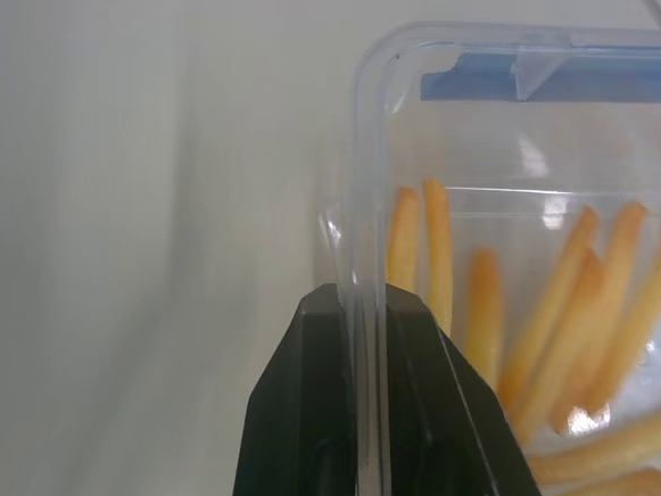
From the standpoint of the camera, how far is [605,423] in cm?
13.3

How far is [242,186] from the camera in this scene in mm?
158

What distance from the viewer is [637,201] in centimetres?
15.3

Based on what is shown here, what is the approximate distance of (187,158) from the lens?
0.517 feet

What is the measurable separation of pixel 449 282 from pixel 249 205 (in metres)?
0.072

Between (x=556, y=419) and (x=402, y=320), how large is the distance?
0.086 meters

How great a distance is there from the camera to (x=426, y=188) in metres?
0.142

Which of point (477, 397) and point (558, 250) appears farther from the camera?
point (558, 250)

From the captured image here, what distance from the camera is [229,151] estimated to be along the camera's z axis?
161 millimetres

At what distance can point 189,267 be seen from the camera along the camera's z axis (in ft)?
0.481

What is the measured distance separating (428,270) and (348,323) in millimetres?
65

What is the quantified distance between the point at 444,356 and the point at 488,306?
0.074 meters

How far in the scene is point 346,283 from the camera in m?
0.084

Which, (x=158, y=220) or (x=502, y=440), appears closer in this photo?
(x=502, y=440)

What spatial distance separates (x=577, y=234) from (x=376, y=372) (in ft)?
0.354

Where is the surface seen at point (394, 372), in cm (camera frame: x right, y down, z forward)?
(1.0, 1.9, 6.9)

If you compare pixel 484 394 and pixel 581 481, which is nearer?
pixel 484 394

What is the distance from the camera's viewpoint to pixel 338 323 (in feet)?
0.244

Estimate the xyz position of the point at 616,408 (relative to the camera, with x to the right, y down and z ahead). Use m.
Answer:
(0.087, 0.049, 0.135)

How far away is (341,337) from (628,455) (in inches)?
4.56

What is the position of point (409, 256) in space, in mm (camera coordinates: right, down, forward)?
(23, 3, 132)
